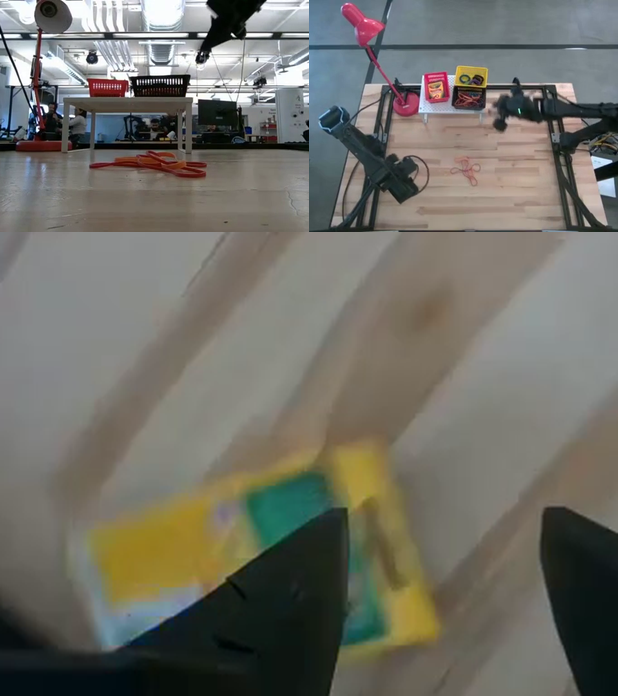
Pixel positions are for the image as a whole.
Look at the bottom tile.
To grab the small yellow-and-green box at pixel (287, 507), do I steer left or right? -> Hmm, left.
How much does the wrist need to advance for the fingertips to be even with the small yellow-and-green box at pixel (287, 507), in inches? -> Approx. 3.2 inches.
